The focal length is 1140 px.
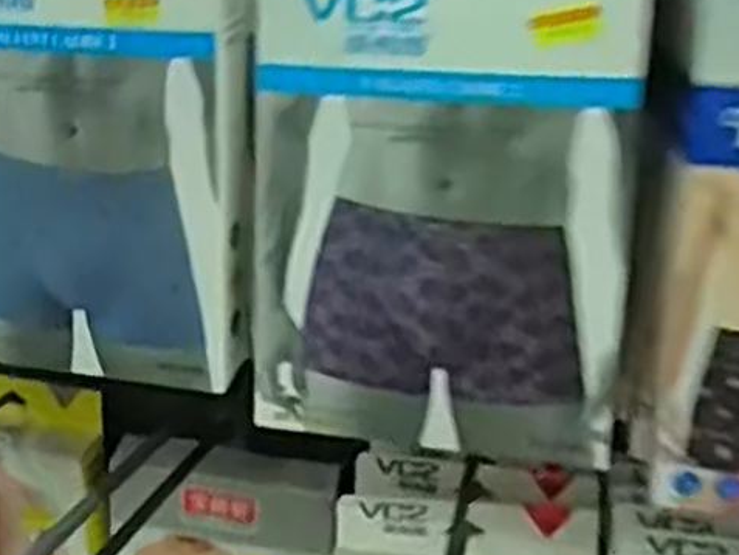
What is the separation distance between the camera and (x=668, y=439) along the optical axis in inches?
17.31

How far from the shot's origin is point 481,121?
39.3 cm

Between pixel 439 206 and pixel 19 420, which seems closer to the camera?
pixel 439 206

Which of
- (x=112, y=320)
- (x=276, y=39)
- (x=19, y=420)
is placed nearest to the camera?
(x=276, y=39)

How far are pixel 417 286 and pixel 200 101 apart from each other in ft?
0.339

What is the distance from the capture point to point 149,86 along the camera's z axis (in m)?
0.396

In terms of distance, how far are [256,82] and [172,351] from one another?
0.369ft

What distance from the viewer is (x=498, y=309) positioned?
418 mm

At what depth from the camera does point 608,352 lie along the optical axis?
422mm

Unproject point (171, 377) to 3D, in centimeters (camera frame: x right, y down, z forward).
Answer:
(-8.0, 4.0, 45.3)

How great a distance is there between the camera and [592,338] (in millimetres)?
418

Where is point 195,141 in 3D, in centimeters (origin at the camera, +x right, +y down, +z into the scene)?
(-6.4, -5.0, 41.3)

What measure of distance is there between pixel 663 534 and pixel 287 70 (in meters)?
0.299

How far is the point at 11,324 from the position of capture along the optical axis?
0.452m

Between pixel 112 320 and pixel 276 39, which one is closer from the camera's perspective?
pixel 276 39

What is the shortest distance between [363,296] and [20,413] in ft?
1.283

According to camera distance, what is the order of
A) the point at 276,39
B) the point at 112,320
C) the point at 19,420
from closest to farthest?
the point at 276,39 → the point at 112,320 → the point at 19,420

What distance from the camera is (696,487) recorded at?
444 mm

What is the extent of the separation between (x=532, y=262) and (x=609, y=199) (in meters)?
0.034

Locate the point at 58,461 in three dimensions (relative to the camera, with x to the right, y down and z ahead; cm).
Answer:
(-19.7, 11.6, 70.8)

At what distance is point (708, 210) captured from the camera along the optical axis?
41.1 cm

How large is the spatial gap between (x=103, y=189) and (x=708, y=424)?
23.5 centimetres
